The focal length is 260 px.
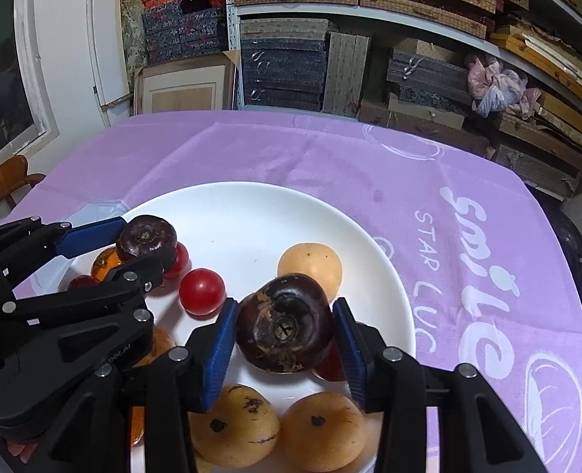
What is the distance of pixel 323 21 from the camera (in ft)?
2.67

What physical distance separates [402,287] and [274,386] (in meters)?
0.10

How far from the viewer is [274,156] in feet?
1.13

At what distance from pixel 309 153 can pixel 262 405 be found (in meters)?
0.32

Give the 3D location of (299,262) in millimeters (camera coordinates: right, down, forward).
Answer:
(5, 17, 167)

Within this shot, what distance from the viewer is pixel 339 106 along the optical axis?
3.505 feet

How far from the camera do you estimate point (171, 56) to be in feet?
3.53

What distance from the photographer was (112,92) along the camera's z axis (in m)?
1.01

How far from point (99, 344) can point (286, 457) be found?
0.11 m

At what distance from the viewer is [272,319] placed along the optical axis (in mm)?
105

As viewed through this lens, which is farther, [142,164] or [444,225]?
[142,164]

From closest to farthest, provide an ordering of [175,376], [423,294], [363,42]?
[175,376], [423,294], [363,42]

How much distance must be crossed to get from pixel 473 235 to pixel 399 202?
98 millimetres

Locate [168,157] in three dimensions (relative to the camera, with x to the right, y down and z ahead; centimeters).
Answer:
(-18.4, -12.0, 34.9)

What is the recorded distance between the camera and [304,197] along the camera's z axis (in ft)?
0.70

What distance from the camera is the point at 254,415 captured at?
93 millimetres

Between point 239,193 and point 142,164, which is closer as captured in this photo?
point 239,193

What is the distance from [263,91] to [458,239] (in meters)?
1.15

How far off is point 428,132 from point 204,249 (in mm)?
1094

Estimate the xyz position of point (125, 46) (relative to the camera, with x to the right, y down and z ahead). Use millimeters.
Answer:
(-904, -1063, 930)

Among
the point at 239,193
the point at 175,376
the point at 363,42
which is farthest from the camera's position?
the point at 363,42

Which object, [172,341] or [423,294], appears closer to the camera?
[172,341]

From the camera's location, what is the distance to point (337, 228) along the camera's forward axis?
0.20 metres
